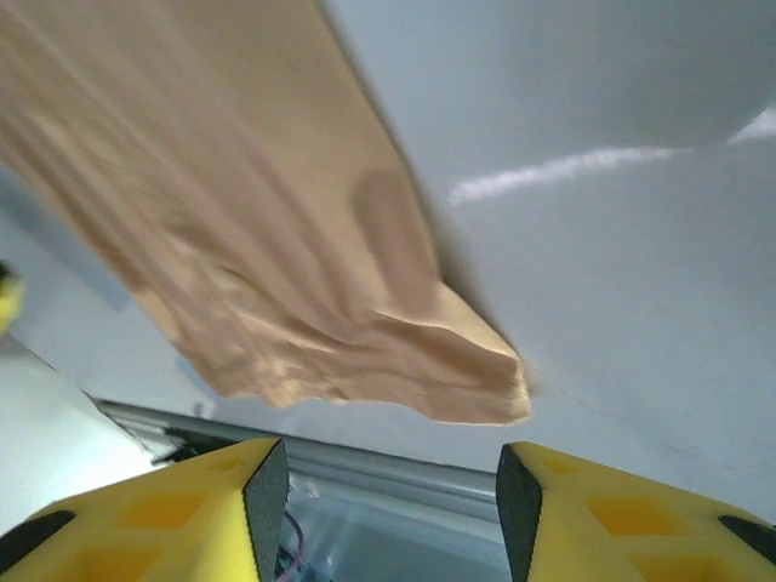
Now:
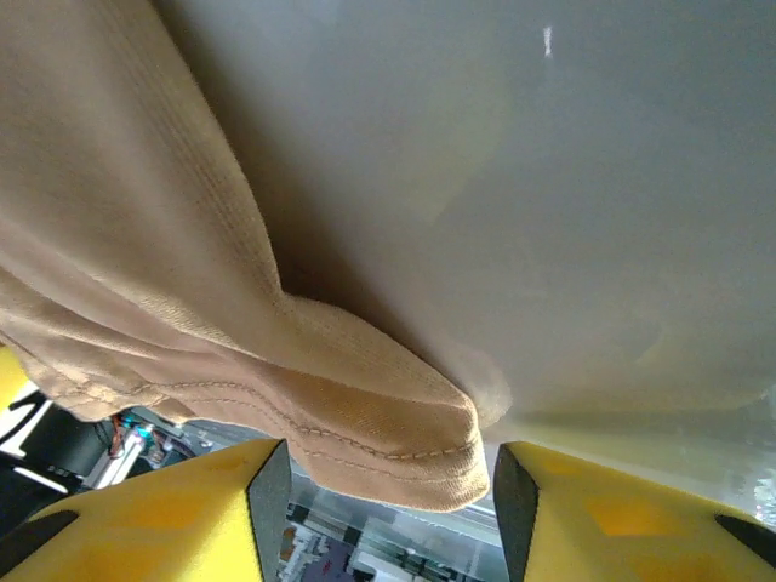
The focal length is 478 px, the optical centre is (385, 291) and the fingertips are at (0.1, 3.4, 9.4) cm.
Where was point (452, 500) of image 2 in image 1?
[508, 416]
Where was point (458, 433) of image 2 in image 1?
[511, 373]
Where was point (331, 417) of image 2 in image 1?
[442, 370]
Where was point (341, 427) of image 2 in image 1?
[448, 375]
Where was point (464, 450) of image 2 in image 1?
[514, 384]
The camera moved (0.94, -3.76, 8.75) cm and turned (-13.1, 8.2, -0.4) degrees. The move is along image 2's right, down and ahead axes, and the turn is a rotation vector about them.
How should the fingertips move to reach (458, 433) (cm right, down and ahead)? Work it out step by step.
Match in image 1: (511, 373)
Lens distortion: small
Corrected for the turn = (511, 373) rotated by (13.1, -8.2, 0.4) degrees = (438, 263)
Shift in y = 263 - 433 = -170 px
Pixels from centre = 263 - 291 = -28 px
Depth = (focal length * move down - pixels from centre * move ahead) / shift = (478 * (-3.76) - (-28) * 8.75) / (-170) = (-1797.28 - (-245)) / (-170) = -1552.28 / (-170) = 9.1 cm
Right of the camera = (x - centre x) * depth / focal length = (458 - 385) * 9.1 / 478 = 1.4 cm
Down from the camera = (y - centre y) * depth / focal length = (433 - 291) * 9.1 / 478 = 2.7 cm
Offset = (right, down, depth) - fingertips = (1.4, 2.7, 9.1) - (0.1, 3.4, 9.4) = (1.3, -0.7, -0.3) cm
Between the fingers? yes
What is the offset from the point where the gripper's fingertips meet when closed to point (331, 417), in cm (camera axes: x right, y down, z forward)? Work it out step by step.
Match in image 1: (442, 370)
Lens distortion: small
Corrected for the turn = (442, 370) rotated by (13.1, -8.2, 0.4) degrees = (373, 260)
Shift in y = 260 - 417 = -157 px
Pixels from centre = 260 - 291 = -31 px
Depth = (focal length * move down - pixels from centre * move ahead) / shift = (478 * (-3.76) - (-31) * 8.75) / (-157) = (-1797.28 - (-271.25)) / (-157) = -1526.03 / (-157) = 9.7 cm
Right of the camera = (x - centre x) * depth / focal length = (331 - 385) * 9.7 / 478 = -1.1 cm
Down from the camera = (y - centre y) * depth / focal length = (417 - 291) * 9.7 / 478 = 2.6 cm
Offset = (right, down, depth) - fingertips = (-1.1, 2.6, 9.7) - (0.1, 3.4, 9.4) = (-1.2, -0.8, 0.3) cm
Between the fingers? maybe
